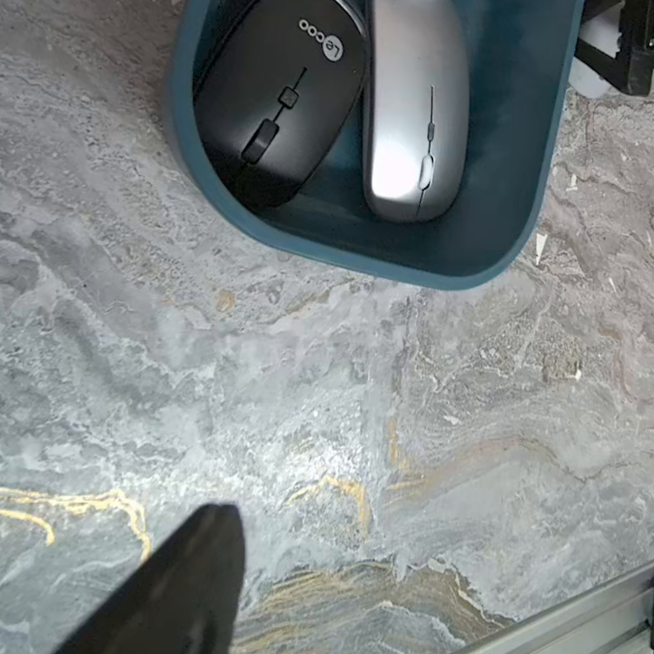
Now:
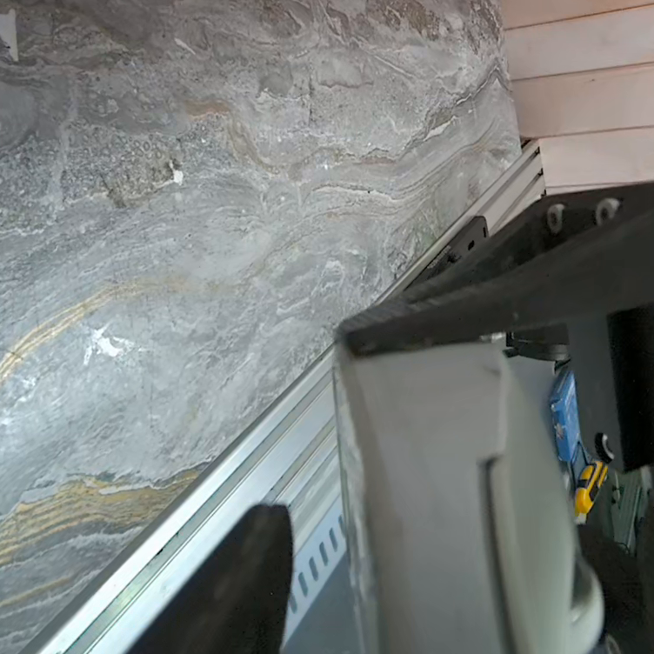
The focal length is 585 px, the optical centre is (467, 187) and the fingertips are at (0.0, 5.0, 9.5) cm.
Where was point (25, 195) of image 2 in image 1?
[509, 349]
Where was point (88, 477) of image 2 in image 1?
[458, 574]
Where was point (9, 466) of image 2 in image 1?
[433, 532]
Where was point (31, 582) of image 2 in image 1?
[407, 632]
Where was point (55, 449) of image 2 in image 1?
[454, 537]
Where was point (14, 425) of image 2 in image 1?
[446, 504]
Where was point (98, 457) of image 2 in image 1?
[468, 563]
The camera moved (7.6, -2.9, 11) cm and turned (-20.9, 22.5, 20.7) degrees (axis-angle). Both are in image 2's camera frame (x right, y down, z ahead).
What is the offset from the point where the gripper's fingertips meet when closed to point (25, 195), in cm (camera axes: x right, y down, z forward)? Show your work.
Same point in image 1: (509, 349)
Lens distortion: small
Without the rotation = (509, 349) rotated by (20.9, -22.5, -20.7) degrees = (295, 152)
Disparity in x = 295 − 25 = 270 px
Pixels from centre = 295 − 467 = -172 px
Depth = (focal length × move right − pixels from centre × move ahead) ÷ disparity = (585 × 7.6 − (-172) × 11) ÷ 270 = (4446 − (-1892)) ÷ 270 = 6338 ÷ 270 = 23.5 cm
Right of the camera = (x − centre x) × depth ÷ focal length = (25 − 467) × 23.5 ÷ 585 = -17.8 cm
Down from the camera = (y − centre y) × depth ÷ focal length = (195 − 187) × 23.5 ÷ 585 = 0.3 cm
Offset = (right, down, depth) − fingertips = (-17.8, 0.3, 23.5) − (0.0, 5.0, 9.5) = (-17.8, -4.7, 14.0) cm
If I closed now, would that point be between the fingertips? no
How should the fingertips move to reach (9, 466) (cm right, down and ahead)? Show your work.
Same point in image 1: (433, 532)
Lens distortion: small
Without the rotation = (433, 532) rotated by (20.9, -22.5, -20.7) degrees = (293, 331)
Disparity in x = 293 − 9 = 284 px
Pixels from centre = 293 − 467 = -174 px
Depth = (focal length × move right − pixels from centre × move ahead) ÷ disparity = (585 × 7.6 − (-174) × 11) ÷ 284 = (4446 − (-1914)) ÷ 284 = 6360 ÷ 284 = 22.4 cm
Right of the camera ≈ -17.6 cm
Down from the camera ≈ 10.0 cm
Offset = (right, down, depth) − fingertips = (-17.6, 10.0, 22.4) − (0.0, 5.0, 9.5) = (-17.6, 5.0, 12.9) cm
If I closed now, would that point be between the fingertips? no
